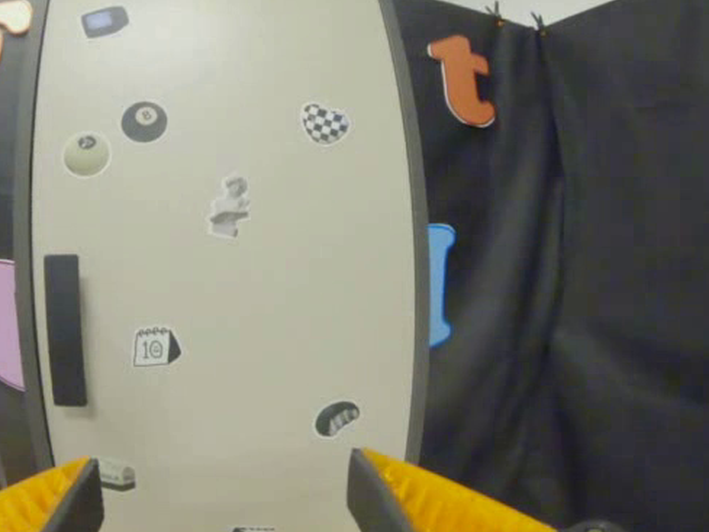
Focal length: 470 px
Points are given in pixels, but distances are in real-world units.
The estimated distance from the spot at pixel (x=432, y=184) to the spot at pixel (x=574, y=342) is 48.6 centimeters.
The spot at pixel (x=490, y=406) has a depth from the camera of 96.8 centimeters.
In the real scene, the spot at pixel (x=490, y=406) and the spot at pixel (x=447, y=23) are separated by 95.2 centimeters, point to point.
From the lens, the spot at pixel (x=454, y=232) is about 92.5 centimeters away.
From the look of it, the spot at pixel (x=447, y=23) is 93.0 centimeters from the camera.
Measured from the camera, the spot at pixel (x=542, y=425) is 98.7 centimeters away.
